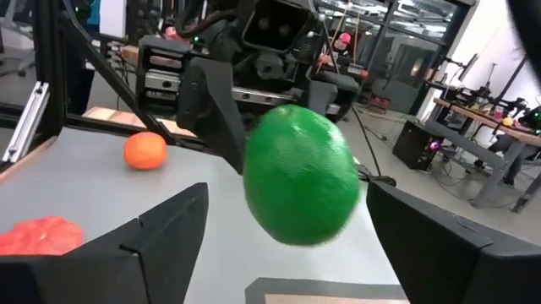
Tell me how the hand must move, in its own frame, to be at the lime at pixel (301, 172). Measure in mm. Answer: About 3 mm to the right, 7 mm up and 7 mm forward.
